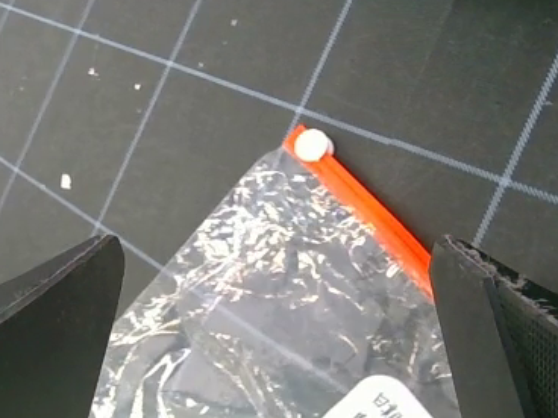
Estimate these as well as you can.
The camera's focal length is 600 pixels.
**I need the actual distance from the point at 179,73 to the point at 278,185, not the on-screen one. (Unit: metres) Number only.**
0.106

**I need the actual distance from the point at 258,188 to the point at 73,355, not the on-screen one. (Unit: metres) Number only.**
0.191

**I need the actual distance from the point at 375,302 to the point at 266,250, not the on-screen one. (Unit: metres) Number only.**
0.063

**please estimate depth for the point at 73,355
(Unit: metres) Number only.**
0.120

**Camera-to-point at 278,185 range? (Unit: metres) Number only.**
0.298

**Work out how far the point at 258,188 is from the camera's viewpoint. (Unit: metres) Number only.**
0.304

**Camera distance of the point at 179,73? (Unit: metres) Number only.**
0.352

